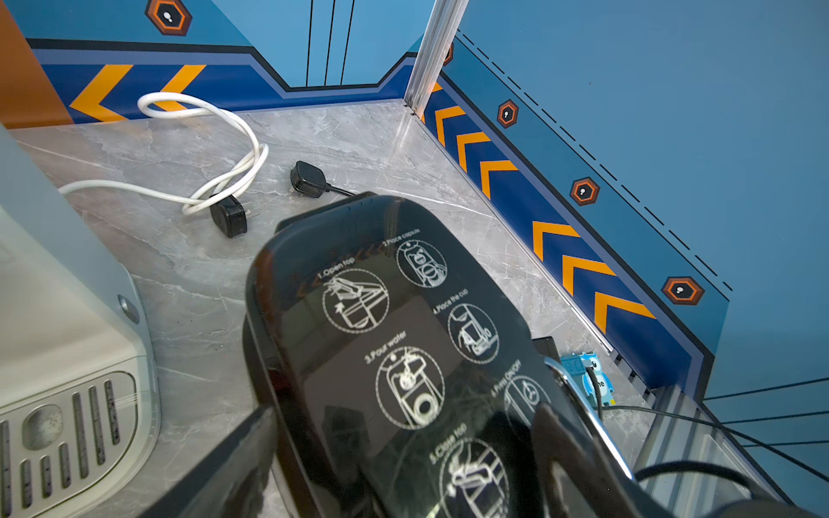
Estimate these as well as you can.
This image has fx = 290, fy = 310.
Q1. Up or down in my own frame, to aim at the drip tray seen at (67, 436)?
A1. Down

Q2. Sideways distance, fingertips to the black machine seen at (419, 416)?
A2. Right: 0.004 m

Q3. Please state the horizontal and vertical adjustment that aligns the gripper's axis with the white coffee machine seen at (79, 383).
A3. Left: 0.253 m, then down: 0.097 m

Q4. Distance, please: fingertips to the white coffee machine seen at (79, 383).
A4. 0.288 m

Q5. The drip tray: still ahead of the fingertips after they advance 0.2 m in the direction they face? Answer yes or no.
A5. No

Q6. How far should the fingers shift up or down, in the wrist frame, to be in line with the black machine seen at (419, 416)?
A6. Up: 0.006 m

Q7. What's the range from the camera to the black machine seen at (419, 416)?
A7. 0.089 m

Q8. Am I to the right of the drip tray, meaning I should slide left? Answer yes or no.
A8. Yes

